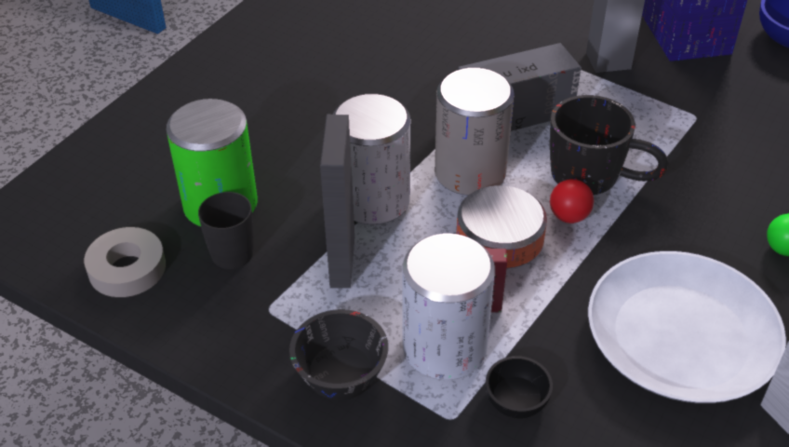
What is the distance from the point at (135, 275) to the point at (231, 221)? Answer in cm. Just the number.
10.4
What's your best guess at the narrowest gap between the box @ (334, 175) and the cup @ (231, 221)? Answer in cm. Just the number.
7.3
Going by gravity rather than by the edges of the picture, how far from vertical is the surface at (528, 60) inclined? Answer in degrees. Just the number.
90
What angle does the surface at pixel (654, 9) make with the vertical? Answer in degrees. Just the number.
0
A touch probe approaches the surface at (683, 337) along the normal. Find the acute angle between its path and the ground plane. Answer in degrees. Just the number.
90
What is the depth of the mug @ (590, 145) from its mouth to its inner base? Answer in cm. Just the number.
6.7
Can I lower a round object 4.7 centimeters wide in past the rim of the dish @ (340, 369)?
yes
